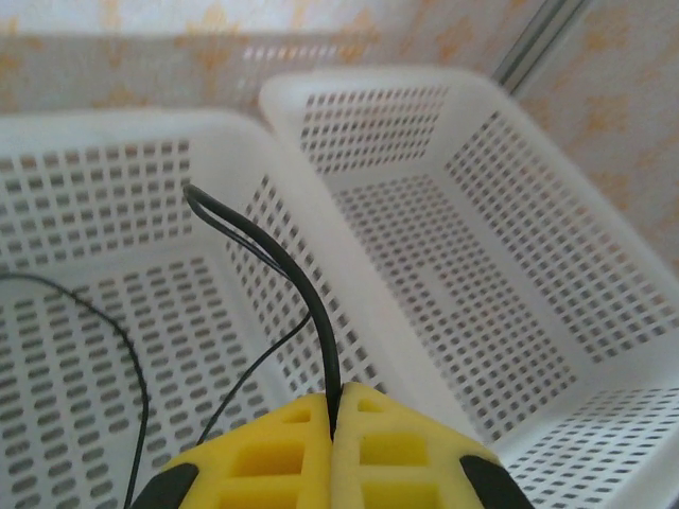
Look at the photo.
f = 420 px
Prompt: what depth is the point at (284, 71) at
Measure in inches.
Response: Depth: 15.1 inches.

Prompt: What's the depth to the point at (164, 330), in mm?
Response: The camera is 280 millimetres from the point at (164, 330).

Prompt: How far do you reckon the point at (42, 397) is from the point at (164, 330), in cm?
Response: 7.5 centimetres or so.

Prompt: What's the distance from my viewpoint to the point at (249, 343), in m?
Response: Estimated at 0.295 metres.

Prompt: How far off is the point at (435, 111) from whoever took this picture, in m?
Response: Somewhere near 0.422 metres.

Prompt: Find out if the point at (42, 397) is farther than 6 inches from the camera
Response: yes

